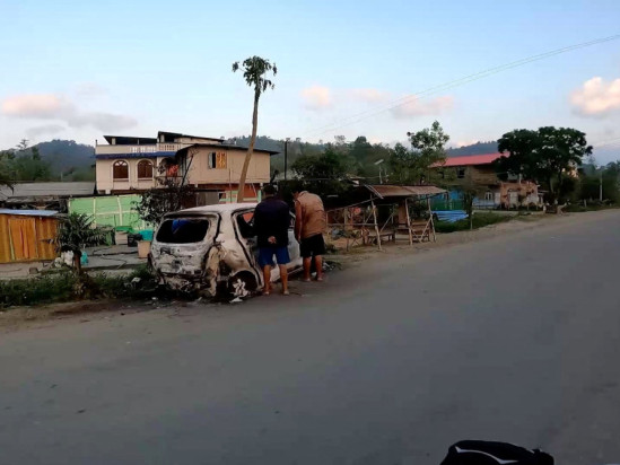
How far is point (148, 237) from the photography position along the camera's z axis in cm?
2607

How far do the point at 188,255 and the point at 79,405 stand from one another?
422 centimetres

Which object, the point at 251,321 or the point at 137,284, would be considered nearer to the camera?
the point at 251,321

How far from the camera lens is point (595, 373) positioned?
189 inches

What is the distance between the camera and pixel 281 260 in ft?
29.2

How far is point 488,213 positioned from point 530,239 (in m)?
24.8

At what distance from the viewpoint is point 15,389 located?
4657mm

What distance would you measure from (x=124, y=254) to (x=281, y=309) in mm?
14299

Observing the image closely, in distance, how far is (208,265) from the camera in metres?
8.31

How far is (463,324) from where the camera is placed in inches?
261

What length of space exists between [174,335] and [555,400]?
4.13 meters

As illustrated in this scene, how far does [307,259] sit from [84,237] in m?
4.00

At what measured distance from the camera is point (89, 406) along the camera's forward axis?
167 inches

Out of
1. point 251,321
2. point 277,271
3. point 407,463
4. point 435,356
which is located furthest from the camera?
point 277,271

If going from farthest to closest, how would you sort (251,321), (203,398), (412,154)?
1. (412,154)
2. (251,321)
3. (203,398)

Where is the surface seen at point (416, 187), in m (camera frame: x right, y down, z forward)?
(3.60, -1.52, 18.72)

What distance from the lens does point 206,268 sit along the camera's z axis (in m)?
8.31

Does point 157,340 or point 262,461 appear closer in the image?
point 262,461

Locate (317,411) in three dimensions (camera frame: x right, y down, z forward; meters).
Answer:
(0.06, 1.32, 4.05)

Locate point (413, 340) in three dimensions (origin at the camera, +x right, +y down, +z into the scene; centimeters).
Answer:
(112, 117, 596)

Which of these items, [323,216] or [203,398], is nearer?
[203,398]

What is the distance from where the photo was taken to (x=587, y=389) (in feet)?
14.5

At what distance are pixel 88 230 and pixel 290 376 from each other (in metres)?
6.11
